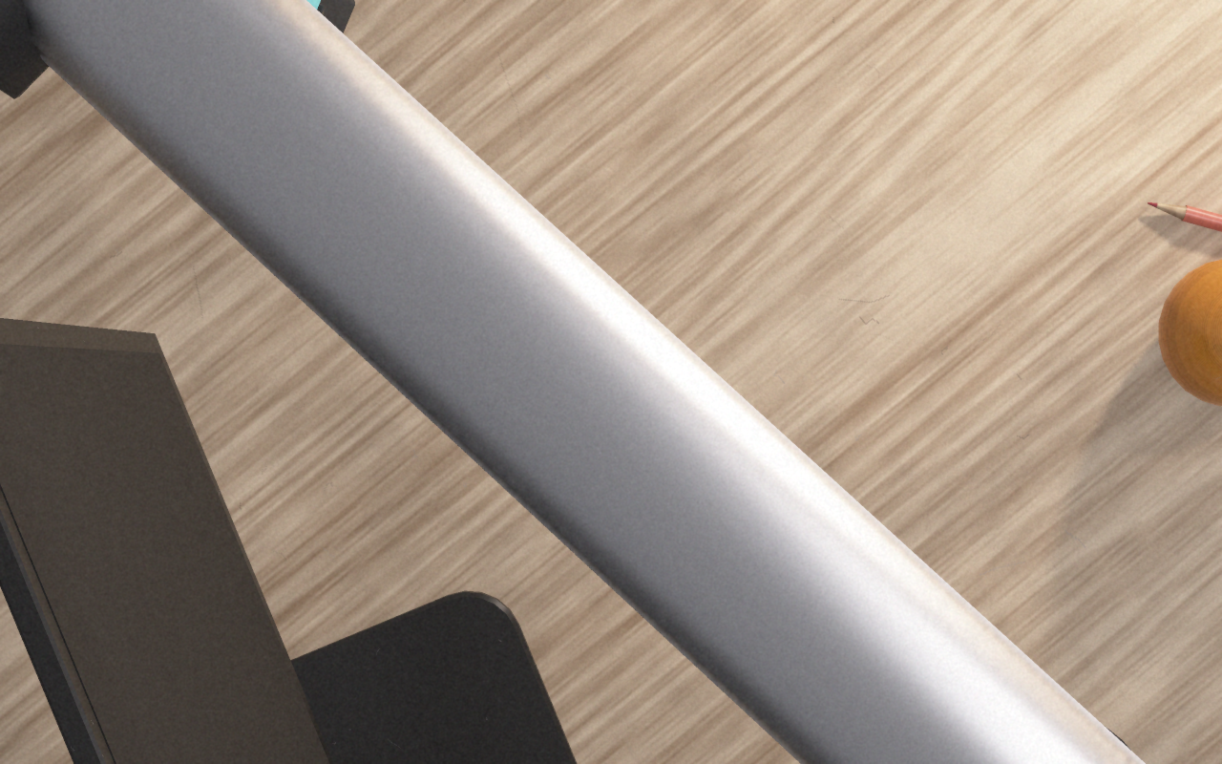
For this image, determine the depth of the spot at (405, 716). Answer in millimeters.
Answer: 1077mm
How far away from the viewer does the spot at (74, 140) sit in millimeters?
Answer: 1087mm
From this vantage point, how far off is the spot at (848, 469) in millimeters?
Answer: 1087mm
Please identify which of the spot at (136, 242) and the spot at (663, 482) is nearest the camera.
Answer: The spot at (663, 482)
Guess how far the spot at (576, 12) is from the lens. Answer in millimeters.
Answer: 1087mm
